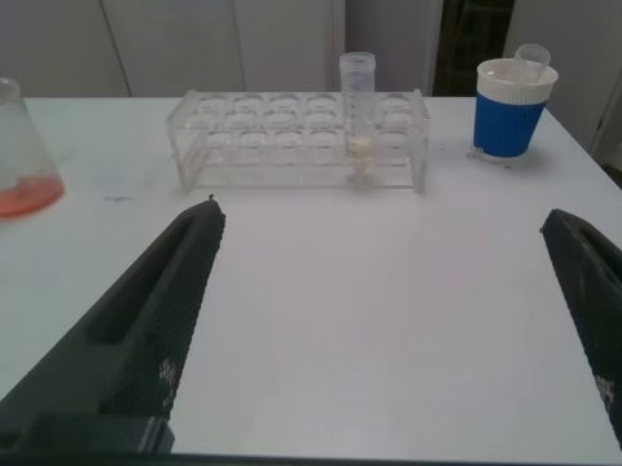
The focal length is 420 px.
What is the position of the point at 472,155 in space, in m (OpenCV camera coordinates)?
(0.180, -0.086, 0.455)

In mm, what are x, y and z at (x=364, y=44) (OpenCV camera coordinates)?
(157, -543, 1205)

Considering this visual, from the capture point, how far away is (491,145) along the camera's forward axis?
435 millimetres

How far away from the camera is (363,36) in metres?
1.194

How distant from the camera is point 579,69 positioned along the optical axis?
1365 millimetres

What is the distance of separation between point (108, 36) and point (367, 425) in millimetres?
1490

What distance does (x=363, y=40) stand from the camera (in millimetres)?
1201

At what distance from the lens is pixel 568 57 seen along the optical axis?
4.451 ft

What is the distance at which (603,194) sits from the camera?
1.260 ft

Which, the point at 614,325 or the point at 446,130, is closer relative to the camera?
the point at 614,325

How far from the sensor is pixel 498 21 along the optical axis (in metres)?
2.401

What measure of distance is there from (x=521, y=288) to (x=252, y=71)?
4.006ft

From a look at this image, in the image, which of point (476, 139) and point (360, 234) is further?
point (476, 139)

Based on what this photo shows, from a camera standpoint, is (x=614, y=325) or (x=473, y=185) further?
(x=473, y=185)

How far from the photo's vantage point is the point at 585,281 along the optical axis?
9.5 cm

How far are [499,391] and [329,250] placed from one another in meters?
0.165

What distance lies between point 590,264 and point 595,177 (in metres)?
0.395

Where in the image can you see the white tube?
(358,104)
